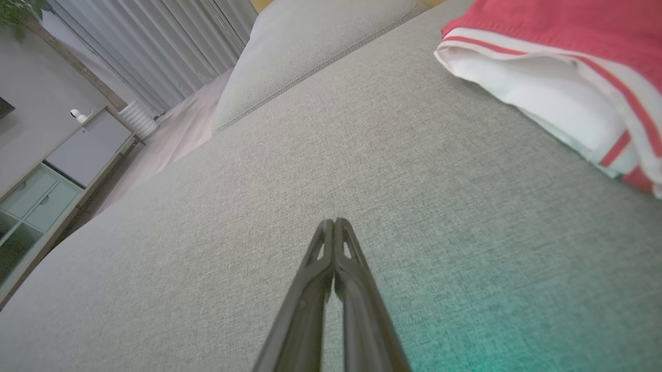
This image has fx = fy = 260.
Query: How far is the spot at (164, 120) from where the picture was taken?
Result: 3.062m
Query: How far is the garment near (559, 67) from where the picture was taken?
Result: 0.115m
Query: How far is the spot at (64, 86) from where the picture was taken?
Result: 2.337m
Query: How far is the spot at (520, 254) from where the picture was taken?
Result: 0.101m
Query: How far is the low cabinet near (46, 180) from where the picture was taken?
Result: 1.702m
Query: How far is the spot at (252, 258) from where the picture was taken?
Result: 0.163m
